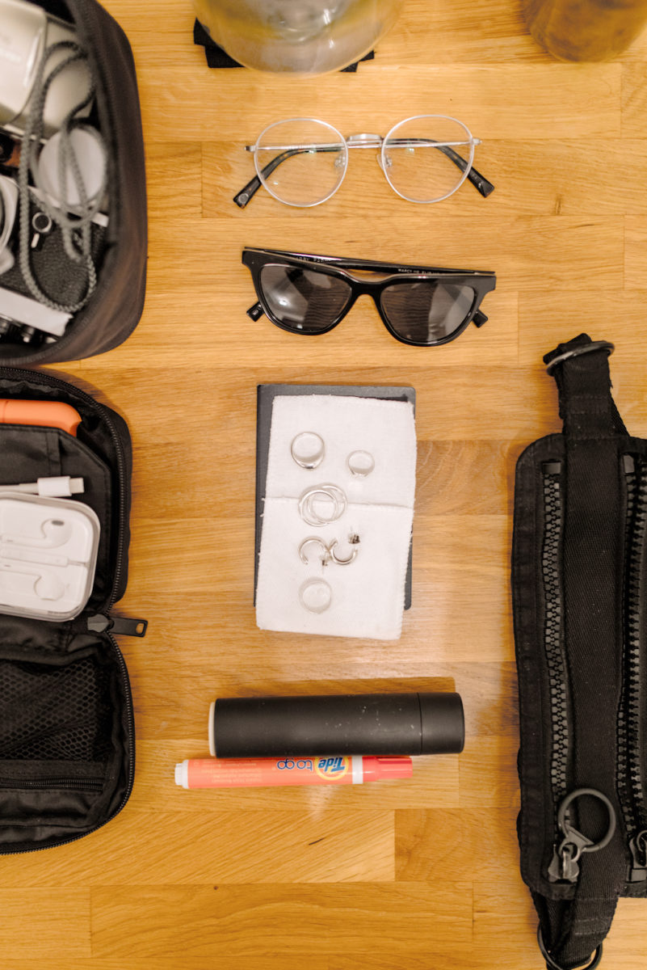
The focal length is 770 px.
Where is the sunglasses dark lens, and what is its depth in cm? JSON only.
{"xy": [303, 297], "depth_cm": 44.5}
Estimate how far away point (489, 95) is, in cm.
44.5
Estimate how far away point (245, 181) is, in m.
0.45
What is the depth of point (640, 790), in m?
0.44
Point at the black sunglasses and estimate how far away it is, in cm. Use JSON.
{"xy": [392, 293], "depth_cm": 44.4}
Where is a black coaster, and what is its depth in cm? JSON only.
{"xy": [229, 61], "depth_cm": 43.6}
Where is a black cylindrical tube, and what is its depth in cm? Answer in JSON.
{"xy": [337, 726], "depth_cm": 43.9}
